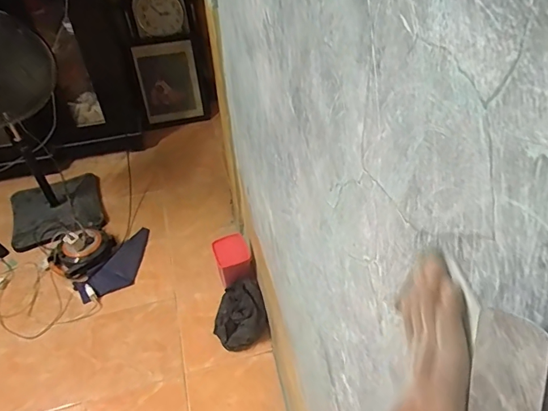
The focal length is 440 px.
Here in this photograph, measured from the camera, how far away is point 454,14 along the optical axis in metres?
0.214

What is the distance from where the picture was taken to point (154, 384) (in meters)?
1.436

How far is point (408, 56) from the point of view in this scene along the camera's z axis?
0.874ft

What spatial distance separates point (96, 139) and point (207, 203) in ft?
2.359

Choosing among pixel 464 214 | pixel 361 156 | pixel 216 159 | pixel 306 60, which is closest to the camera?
pixel 464 214

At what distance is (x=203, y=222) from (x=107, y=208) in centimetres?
43.8

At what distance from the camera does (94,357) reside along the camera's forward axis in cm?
148.6

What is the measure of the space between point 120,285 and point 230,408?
2.116 ft

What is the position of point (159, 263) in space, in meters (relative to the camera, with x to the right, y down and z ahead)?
(-0.459, 0.233, 1.786)

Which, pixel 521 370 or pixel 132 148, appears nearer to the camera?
pixel 521 370

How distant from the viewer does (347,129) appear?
393 millimetres

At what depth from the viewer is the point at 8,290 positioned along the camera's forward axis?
1710 mm

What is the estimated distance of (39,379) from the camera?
1.429 m

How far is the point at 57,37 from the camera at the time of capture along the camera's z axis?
2028 millimetres

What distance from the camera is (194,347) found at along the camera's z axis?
1.517 meters

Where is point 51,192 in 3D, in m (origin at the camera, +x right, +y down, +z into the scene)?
(-0.993, -0.059, 2.015)

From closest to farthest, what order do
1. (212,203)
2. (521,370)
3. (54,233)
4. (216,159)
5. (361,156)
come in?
(521,370), (361,156), (54,233), (212,203), (216,159)

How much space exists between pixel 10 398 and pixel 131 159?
1206mm

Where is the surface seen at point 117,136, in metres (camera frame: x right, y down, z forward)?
(-0.804, -0.357, 2.299)

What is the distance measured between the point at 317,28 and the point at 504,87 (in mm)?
269

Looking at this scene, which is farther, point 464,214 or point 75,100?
point 75,100

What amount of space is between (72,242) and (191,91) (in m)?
1.129

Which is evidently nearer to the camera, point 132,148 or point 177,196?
point 177,196
